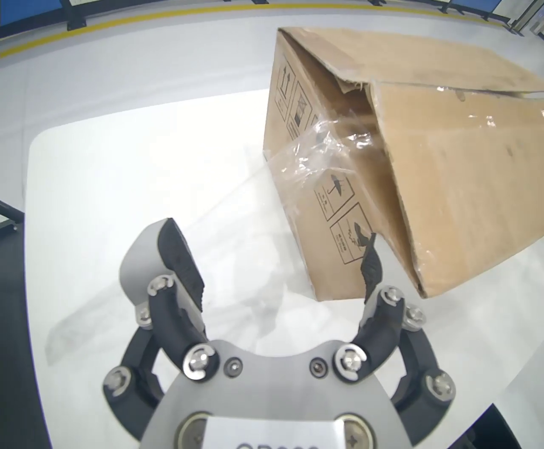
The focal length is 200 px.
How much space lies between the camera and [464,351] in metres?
0.25

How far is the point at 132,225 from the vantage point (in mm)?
251

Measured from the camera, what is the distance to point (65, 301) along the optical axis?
0.21 m

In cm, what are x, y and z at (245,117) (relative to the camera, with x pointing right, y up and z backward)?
(-5.3, 18.3, -34.2)

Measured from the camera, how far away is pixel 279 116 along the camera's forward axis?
0.729 feet

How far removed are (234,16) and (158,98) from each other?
3.555 ft

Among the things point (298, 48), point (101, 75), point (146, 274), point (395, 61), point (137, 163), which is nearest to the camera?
point (146, 274)

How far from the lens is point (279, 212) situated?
0.29m

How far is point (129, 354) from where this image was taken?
6.9 cm

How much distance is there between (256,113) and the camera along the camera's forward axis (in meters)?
0.35

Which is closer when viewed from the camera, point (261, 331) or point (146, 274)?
point (146, 274)

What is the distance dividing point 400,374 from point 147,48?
1.95 meters

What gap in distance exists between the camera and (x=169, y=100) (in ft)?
3.64

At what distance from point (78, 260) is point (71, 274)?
0.64 inches

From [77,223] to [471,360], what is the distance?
0.54 meters

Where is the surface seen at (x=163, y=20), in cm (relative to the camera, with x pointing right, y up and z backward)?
(-84.2, 151.1, -138.2)

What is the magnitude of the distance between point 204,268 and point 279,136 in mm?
184

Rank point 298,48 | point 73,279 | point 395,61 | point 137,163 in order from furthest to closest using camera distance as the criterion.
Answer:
point 137,163 > point 73,279 > point 298,48 > point 395,61

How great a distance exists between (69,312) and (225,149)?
0.920 feet

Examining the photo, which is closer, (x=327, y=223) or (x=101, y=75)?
(x=327, y=223)

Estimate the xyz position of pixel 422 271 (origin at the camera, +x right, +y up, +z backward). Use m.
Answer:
(0.076, -0.024, -0.103)

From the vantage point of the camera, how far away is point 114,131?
0.29 m

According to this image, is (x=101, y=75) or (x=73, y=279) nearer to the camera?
(x=73, y=279)
